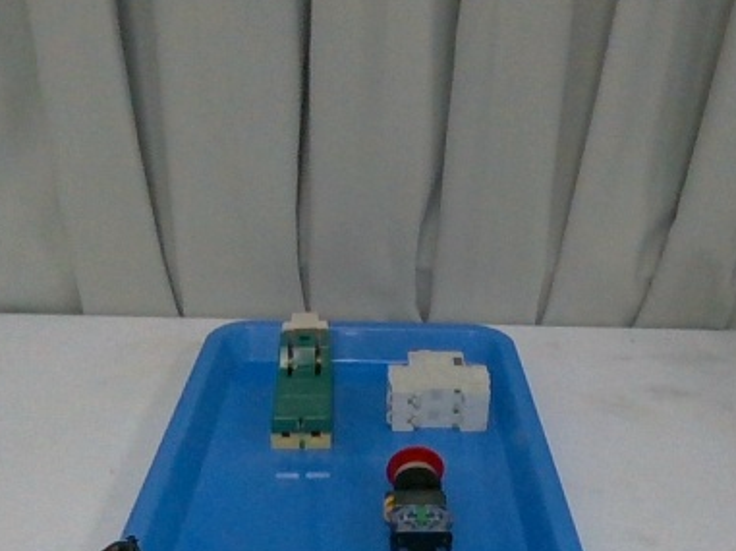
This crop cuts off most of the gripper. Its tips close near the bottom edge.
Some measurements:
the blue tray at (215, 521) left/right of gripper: left
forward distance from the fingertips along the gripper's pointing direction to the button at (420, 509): 11.2 inches
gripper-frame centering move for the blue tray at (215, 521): left by 4.4 inches / down by 9.9 inches
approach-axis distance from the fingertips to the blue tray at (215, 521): 12.1 inches
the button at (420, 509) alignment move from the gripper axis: right by 0.7 inches / down by 8.9 inches
